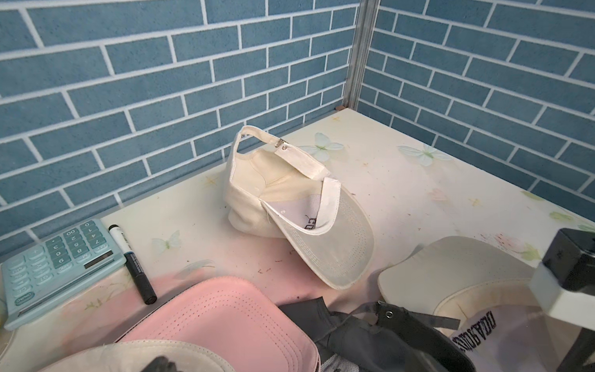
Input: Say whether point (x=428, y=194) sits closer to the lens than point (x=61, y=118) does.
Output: no
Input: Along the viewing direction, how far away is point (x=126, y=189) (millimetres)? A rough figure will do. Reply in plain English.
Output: Somewhere near 453 mm.
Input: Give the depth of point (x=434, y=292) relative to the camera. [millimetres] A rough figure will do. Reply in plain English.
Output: Around 322 mm.
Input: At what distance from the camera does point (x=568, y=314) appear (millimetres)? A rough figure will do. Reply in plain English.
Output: Depth: 150 mm.
